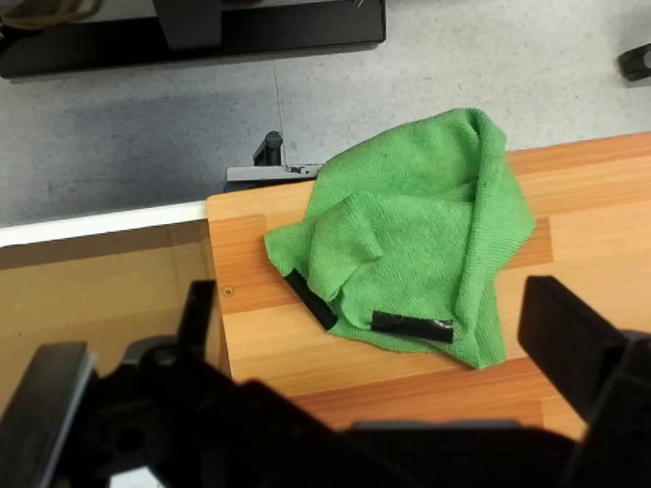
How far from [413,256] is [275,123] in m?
0.627

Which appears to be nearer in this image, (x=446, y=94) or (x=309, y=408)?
(x=309, y=408)

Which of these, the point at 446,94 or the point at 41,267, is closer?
the point at 41,267

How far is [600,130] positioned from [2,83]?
995mm

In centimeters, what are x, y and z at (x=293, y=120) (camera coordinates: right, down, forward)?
(-5.5, -20.6, 92.6)

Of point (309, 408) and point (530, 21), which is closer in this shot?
point (309, 408)

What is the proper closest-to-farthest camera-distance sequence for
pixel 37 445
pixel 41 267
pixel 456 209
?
1. pixel 37 445
2. pixel 456 209
3. pixel 41 267

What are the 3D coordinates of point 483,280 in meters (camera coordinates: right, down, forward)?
(0.093, 0.022, 0.343)

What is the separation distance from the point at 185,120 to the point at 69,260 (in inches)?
20.62

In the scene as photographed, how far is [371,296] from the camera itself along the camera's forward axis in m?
0.355

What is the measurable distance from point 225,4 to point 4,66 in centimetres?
35.4

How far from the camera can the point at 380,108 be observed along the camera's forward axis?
94.8cm

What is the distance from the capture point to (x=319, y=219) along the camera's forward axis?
335 mm

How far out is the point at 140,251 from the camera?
0.431 m

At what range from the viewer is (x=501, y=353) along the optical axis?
0.373 m

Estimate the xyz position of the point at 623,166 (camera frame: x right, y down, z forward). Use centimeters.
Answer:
(19.7, -5.2, 39.2)

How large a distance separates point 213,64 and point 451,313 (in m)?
0.691

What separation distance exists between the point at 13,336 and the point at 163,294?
0.121 m

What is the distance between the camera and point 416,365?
1.246 feet

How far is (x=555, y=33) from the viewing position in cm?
98.4

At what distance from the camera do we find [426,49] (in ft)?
3.125

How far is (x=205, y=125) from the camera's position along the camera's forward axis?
2.964 ft

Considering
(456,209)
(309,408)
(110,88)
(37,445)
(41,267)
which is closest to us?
(37,445)
